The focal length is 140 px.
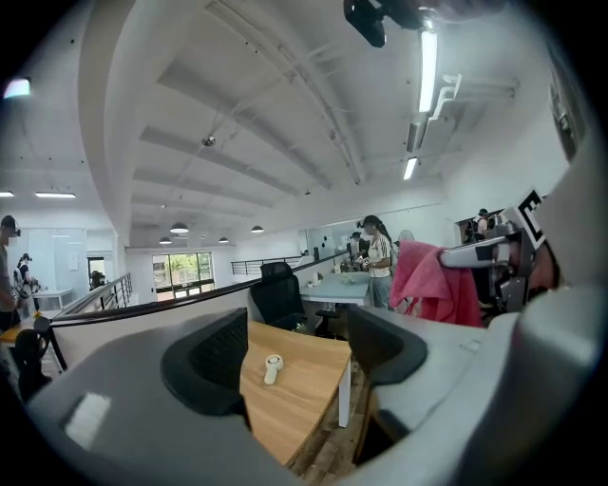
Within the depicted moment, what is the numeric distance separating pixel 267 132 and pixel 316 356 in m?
3.490

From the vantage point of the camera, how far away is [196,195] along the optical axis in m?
4.155

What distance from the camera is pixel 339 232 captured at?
236.96 inches

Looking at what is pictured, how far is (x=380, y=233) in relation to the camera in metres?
1.786

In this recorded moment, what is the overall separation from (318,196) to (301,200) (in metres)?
0.787

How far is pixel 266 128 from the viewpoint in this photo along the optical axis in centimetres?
243.3

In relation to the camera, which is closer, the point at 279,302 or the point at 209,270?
the point at 279,302

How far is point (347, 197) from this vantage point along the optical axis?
5.366 meters

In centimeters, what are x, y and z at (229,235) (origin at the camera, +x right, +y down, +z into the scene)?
(-369.9, -24.8, 707.0)

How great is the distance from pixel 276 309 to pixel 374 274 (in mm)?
1278

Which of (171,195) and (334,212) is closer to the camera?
(171,195)

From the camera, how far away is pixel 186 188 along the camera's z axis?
11.624 feet

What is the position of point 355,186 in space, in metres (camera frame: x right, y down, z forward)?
(2.182, -2.120, 5.186)

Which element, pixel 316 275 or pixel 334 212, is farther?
pixel 334 212

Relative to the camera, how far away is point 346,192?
5361 mm

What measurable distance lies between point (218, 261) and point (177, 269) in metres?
1.985

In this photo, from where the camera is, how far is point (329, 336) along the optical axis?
114.2 cm

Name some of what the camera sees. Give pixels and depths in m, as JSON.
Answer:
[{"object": "fan", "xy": [273, 366], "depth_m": 0.451}]
